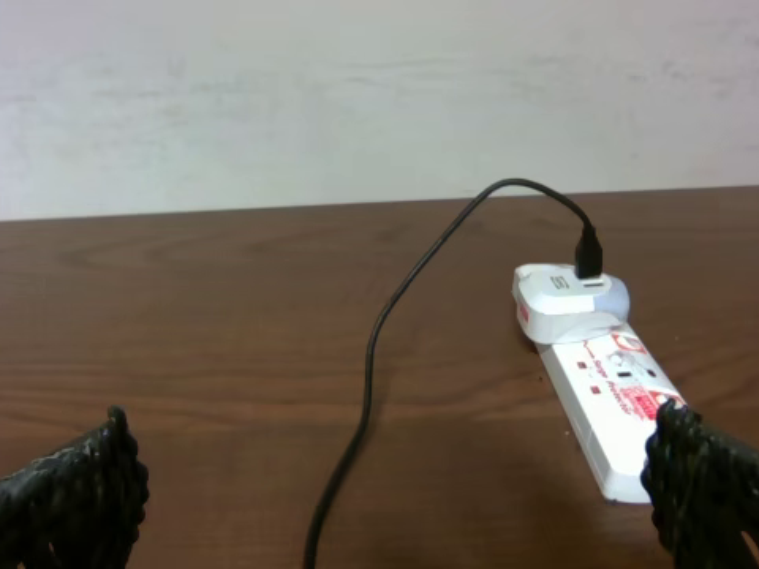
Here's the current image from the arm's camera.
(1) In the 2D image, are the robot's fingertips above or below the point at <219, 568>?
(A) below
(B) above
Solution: B
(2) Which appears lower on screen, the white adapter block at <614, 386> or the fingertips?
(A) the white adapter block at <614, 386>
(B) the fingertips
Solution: B
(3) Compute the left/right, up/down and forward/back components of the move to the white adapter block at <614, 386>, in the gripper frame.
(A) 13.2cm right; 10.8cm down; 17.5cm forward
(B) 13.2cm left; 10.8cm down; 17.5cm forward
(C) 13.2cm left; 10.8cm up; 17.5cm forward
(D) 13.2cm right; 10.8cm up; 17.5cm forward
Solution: A
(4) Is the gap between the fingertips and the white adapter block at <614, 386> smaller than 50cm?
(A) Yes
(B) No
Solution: A
